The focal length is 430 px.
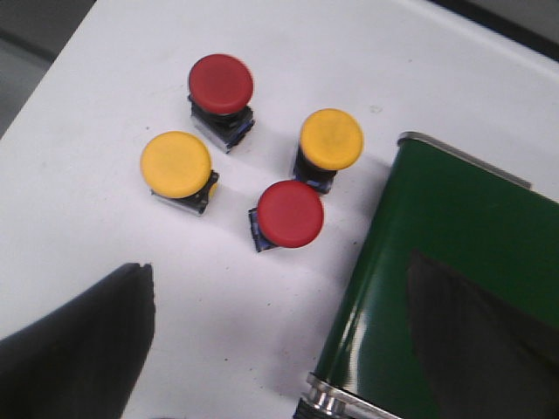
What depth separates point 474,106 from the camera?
351 millimetres

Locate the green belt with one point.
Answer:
(437, 219)

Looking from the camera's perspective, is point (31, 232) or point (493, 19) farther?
point (493, 19)

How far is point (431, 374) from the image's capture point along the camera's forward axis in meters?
0.103

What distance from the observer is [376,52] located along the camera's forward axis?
0.352 meters

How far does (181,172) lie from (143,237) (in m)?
0.085

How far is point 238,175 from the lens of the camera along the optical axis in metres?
0.315

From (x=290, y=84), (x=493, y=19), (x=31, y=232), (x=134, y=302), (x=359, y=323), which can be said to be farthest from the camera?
(x=493, y=19)

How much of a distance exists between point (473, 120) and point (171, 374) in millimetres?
294

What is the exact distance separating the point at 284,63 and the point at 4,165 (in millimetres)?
213

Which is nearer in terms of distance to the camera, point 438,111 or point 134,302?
point 134,302

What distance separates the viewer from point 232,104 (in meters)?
0.249

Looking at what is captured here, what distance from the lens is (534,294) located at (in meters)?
0.250

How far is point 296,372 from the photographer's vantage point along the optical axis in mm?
288

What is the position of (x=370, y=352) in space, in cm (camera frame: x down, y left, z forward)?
(8.6, -4.8, 23.0)

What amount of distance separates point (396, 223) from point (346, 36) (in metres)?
0.179

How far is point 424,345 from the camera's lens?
0.108 m

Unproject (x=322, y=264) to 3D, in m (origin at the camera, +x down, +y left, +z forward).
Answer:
(0.054, -0.030, 0.306)
